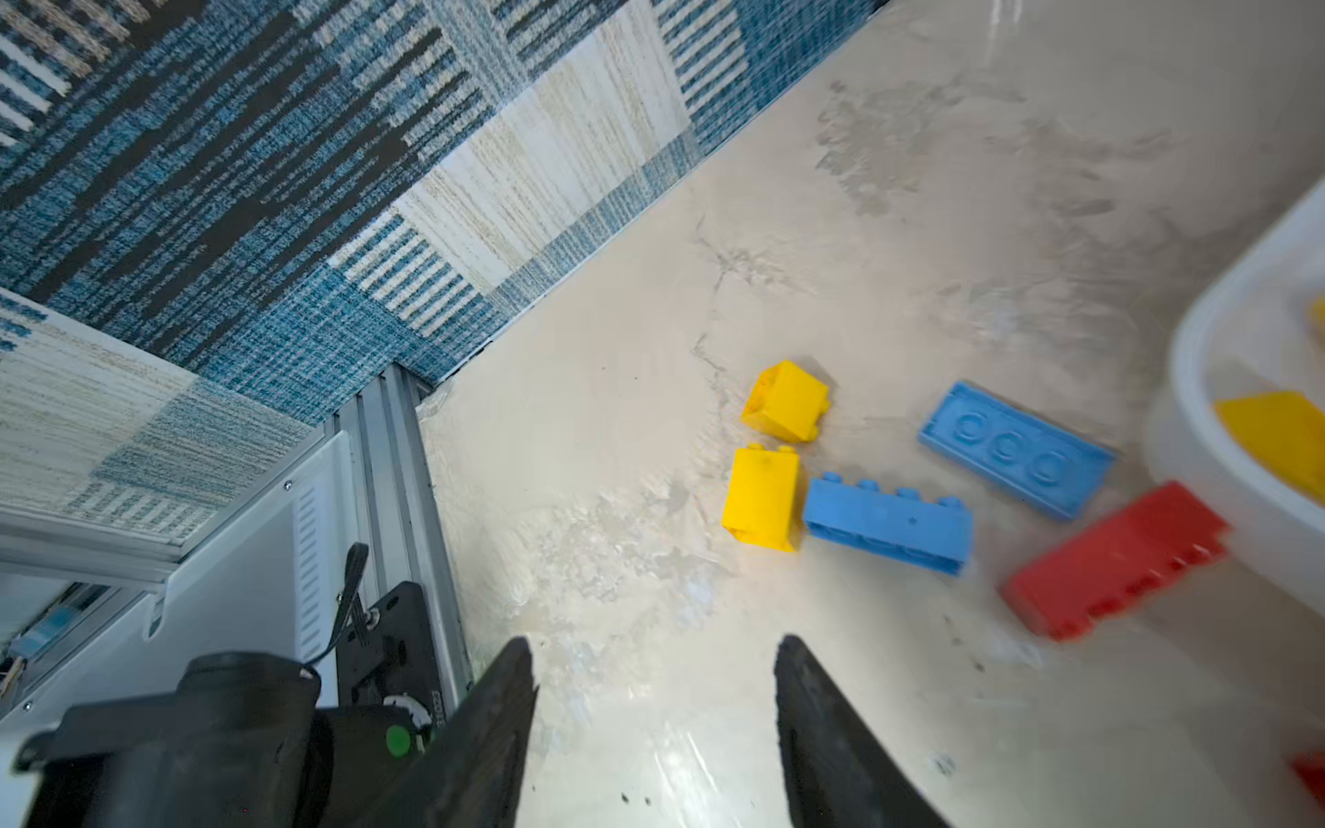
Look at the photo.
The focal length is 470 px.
**Question:** Which way, rightward or leftward in the camera's view, must the tipped yellow lego at (785, 401) be slid to knock into the flat blue lego at (1018, 447)?
**Answer:** rightward

**Question:** If the flat blue lego at (1018, 447) had to be moved to sit on the centre marker, should it go left or right?
**Answer:** left

**Question:** Of two statements, 'the long blue lego at (889, 523) is left of the centre' and 'the long blue lego at (889, 523) is right of the centre', which is true, the second or the first?
**Answer:** the second

**Question:** Compared with panning right, does panning the camera left carry less or more chance of the long blue lego at (889, 523) blocking the middle of the view?
**Answer:** less

**Question:** If the camera image is displayed rotated a half-turn, which side, right or left, would the tipped yellow lego at (785, 401) be on relative to the red lego at (1112, 559)?
**Answer:** right

**Question:** To get the red lego at (1112, 559) sharp after focusing on the tipped yellow lego at (785, 401), would the focus have to move closer in?
**Answer:** yes

